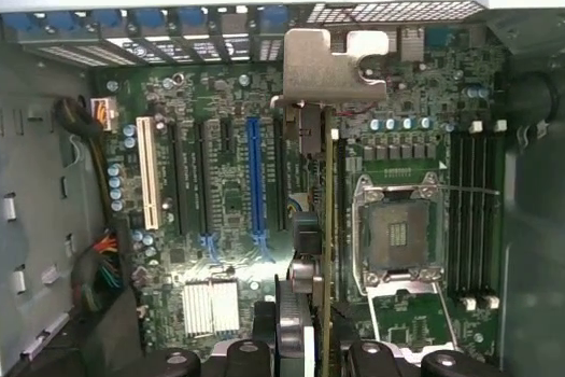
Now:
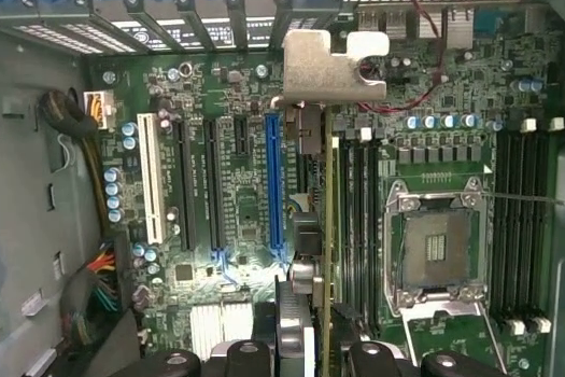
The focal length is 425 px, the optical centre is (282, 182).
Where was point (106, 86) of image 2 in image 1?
[109, 94]
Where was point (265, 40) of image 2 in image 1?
[247, 53]
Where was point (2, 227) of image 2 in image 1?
[27, 210]
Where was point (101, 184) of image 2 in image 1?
[105, 178]
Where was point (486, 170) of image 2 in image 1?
[442, 166]
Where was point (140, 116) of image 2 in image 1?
[139, 119]
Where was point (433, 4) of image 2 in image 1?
[388, 24]
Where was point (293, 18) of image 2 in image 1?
[263, 40]
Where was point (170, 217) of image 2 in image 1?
[165, 206]
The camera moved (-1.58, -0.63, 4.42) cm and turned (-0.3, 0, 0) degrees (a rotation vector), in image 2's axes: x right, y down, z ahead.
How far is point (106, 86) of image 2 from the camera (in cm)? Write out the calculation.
Same point in image 1: (109, 94)
Lens distortion: small
With the camera's turn undone = (109, 94) rotated by (0.3, 0, 0) degrees = (109, 92)
Parallax in y = 92 − 86 = 6 px, too small to triangulate
Estimated depth ≈ 27.8 cm
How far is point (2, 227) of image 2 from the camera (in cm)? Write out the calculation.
Same point in image 1: (27, 210)
Lens distortion: small
With the camera's turn undone = (27, 210) rotated by (0.3, 0, 0) degrees = (27, 208)
Parallax in x = 27 − 2 = 25 px
Pixels from centre = 27 − 282 = -255 px
Depth = (focal length × move right − pixels from centre × move ahead) / parallax = (425 × (-1.58) − (-255) × 4.42) / 25 = (-671.5 − (-1127.1)) / 25 = 455.6 / 25 = 18.2 cm
